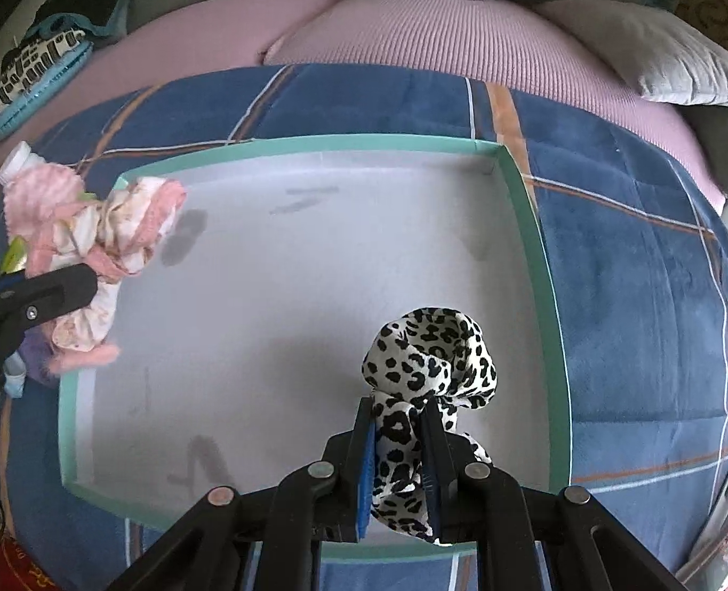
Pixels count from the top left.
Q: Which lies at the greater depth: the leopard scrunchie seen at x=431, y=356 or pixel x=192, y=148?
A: pixel x=192, y=148
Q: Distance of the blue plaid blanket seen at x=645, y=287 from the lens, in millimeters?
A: 172 mm
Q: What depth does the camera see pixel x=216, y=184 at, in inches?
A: 8.6 in
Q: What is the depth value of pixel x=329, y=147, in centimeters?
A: 20.2 cm
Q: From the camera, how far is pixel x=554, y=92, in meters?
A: 0.299 m
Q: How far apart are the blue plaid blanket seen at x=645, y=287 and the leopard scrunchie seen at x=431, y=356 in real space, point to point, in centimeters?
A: 19.0 cm
